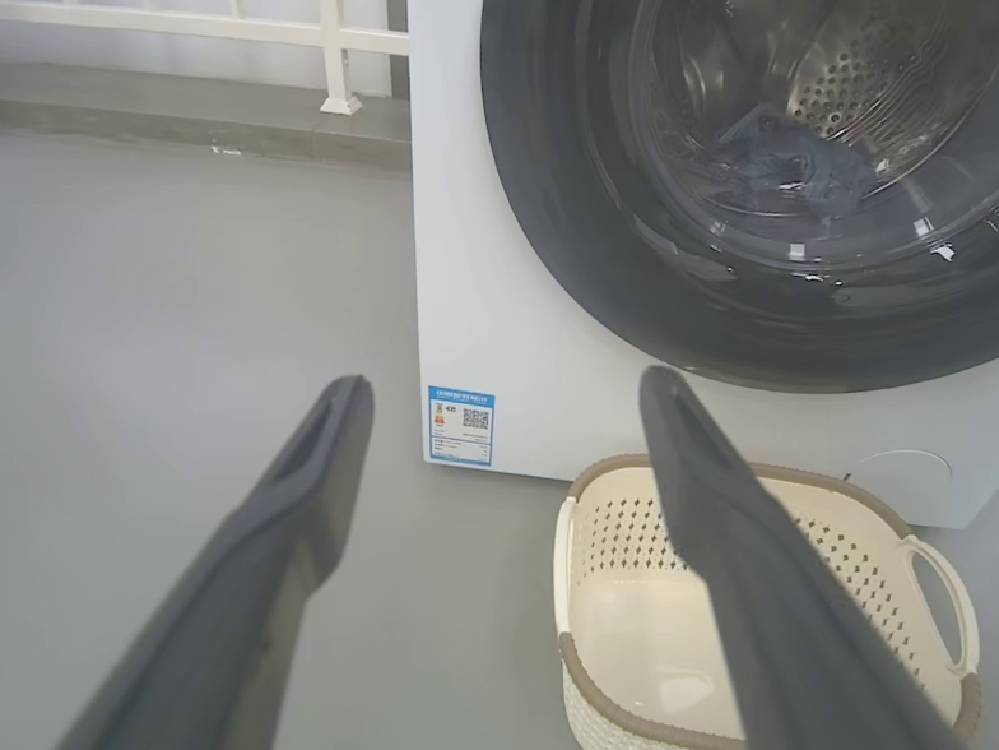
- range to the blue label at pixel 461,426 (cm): 63.9
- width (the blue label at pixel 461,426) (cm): 6.6
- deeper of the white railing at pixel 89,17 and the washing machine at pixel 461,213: white railing
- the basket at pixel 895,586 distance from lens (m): 0.504
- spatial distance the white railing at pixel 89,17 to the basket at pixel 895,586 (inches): 65.3
